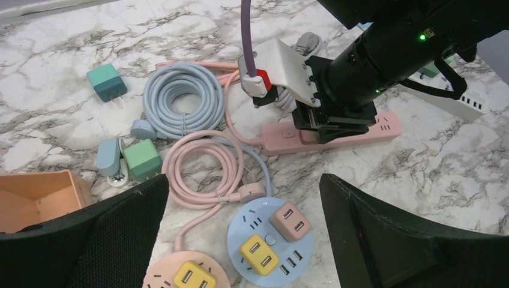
To get to the teal plug at (105, 79), must the round blue socket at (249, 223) move right or left in the picture? left
If the gripper heads right from where it is now, is it moving toward the pink power strip? Answer yes or no. yes
Could you check if the yellow plug at (255, 250) is to the left or right of the teal plug at (105, 79) in this image? right
relative to the round blue socket, is the pink power strip down or up in the photo up
Where is the teal plug at (105, 79) vertically in the frame compared to the round blue socket, up or down? up
